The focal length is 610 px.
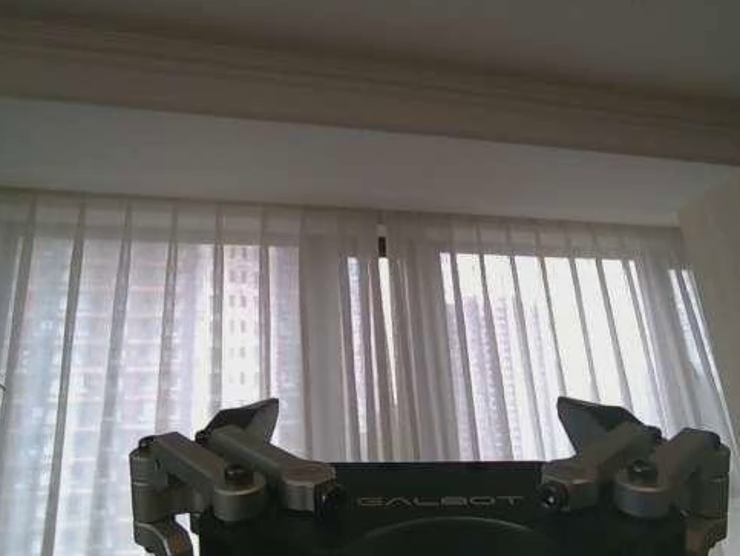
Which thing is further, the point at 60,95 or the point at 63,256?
the point at 63,256

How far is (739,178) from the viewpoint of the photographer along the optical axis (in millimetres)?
2465

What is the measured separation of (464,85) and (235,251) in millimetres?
1235

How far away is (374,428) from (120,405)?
3.389 ft

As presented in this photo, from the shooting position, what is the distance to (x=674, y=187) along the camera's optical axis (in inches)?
102.84

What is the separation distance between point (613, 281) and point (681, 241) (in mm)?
564

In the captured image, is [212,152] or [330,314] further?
[330,314]

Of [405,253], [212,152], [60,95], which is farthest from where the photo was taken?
[405,253]

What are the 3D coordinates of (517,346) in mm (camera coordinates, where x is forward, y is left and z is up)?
(2935, -720, -336)

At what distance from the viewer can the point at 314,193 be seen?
8.608ft

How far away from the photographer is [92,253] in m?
2.55

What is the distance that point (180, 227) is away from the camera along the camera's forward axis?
2.68m

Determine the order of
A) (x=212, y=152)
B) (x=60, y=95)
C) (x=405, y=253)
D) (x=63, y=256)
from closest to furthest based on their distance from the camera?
(x=60, y=95), (x=212, y=152), (x=63, y=256), (x=405, y=253)

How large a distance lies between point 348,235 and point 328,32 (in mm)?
1110

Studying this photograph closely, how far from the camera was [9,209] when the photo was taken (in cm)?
252.1

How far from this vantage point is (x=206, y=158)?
2243 mm

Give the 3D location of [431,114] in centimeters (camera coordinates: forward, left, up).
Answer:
(211.0, -21.7, 57.7)

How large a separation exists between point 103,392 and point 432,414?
54.09 inches

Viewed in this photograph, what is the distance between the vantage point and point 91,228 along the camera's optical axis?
2.58m

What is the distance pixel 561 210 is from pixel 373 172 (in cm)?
104.5

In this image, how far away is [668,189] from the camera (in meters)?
2.63

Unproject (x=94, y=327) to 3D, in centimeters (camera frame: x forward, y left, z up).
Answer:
(245.7, 110.5, -19.6)

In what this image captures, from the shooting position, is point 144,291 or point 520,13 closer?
point 520,13
